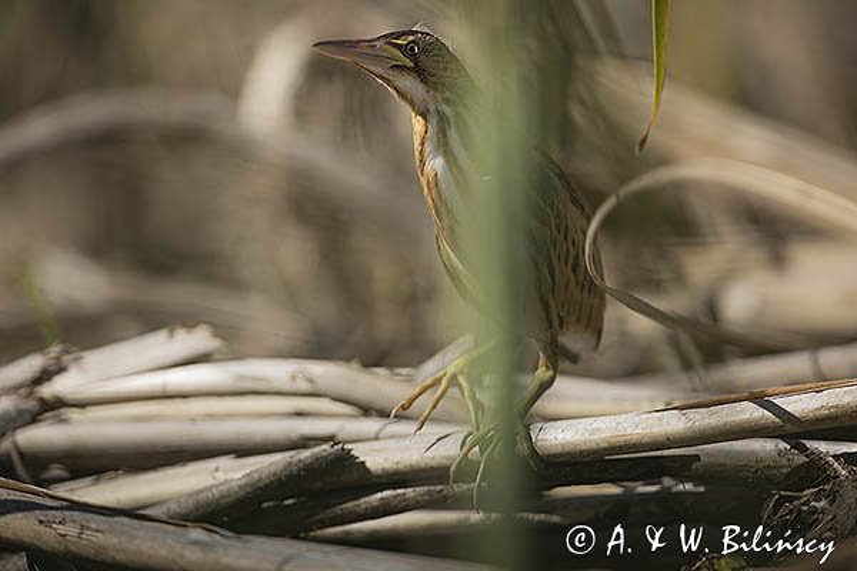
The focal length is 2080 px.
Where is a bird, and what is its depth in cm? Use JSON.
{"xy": [454, 209], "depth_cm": 120.2}
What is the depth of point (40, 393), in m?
1.414
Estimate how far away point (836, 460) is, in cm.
116.7
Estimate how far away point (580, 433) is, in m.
1.175
